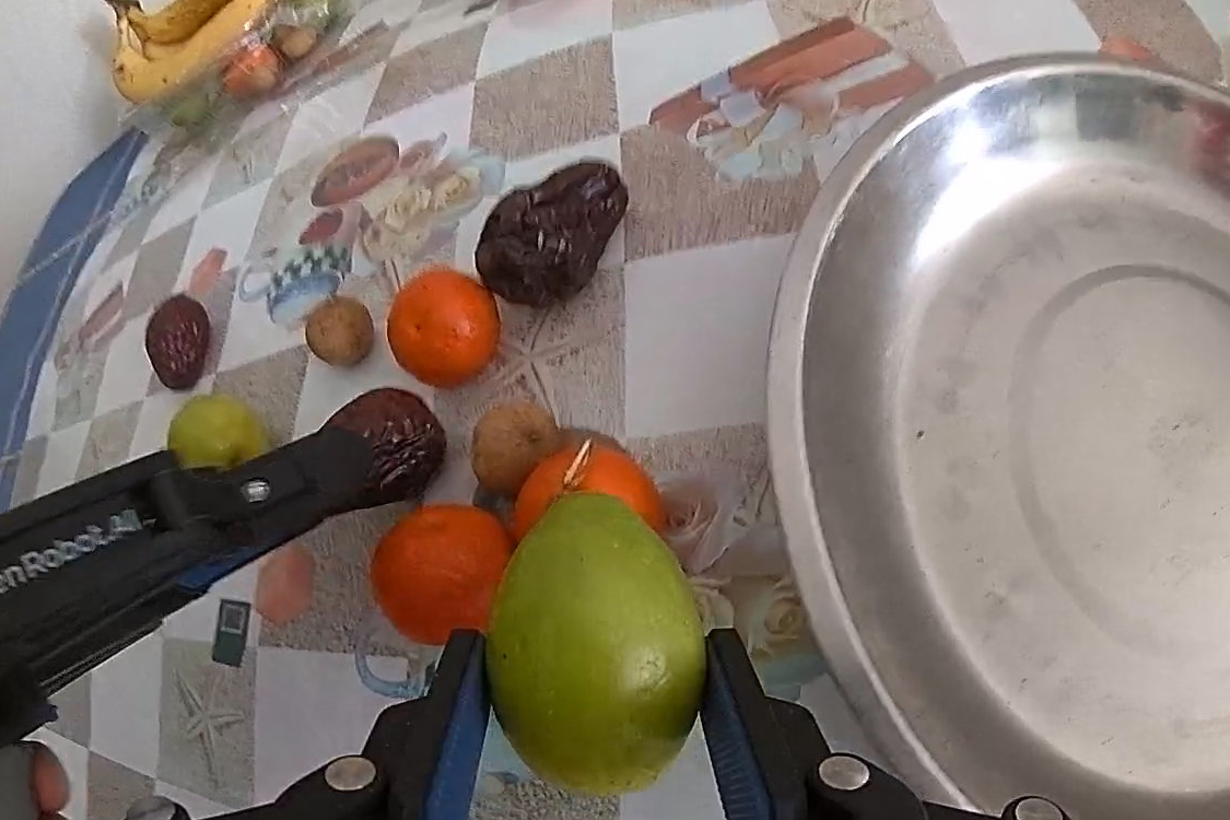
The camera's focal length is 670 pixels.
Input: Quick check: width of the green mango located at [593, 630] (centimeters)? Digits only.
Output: 3.8
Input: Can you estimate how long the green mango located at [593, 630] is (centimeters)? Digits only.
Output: 5.4
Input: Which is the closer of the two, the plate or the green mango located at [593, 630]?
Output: green mango
